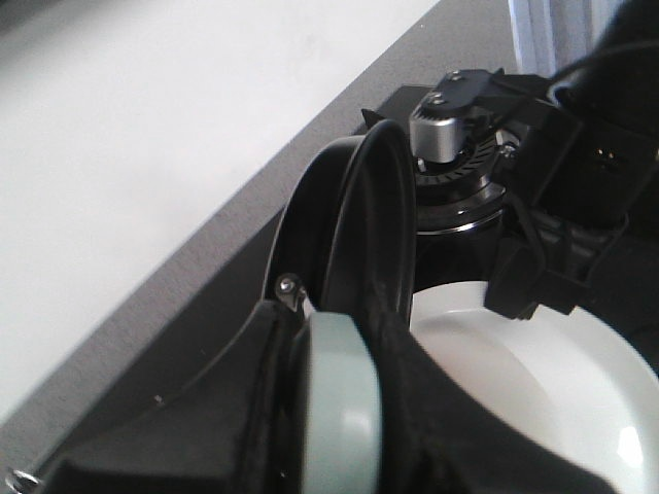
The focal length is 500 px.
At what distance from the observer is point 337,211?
147 millimetres

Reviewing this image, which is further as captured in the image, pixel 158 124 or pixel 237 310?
pixel 158 124

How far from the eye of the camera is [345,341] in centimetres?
9.6

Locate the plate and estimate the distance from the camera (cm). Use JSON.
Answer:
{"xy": [535, 401], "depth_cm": 32.4}

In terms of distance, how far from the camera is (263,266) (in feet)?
1.808

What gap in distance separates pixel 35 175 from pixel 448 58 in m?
0.573

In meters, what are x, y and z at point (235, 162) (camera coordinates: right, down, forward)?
(-0.124, -0.081, 0.657)

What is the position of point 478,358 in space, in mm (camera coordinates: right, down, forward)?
(100, 91, 343)

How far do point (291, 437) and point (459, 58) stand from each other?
2.453 ft

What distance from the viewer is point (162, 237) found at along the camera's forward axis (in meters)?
0.611

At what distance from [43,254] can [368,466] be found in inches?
21.02

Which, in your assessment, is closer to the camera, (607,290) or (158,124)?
(607,290)

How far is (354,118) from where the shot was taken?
74.9 centimetres

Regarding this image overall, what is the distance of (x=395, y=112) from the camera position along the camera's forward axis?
693 millimetres

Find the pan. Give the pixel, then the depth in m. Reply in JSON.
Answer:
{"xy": [355, 216], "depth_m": 0.234}

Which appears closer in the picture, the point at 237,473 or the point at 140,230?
the point at 237,473

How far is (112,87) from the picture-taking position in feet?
1.740

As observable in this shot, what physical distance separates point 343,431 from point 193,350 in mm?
450

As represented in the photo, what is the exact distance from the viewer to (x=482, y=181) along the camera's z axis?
1.551ft
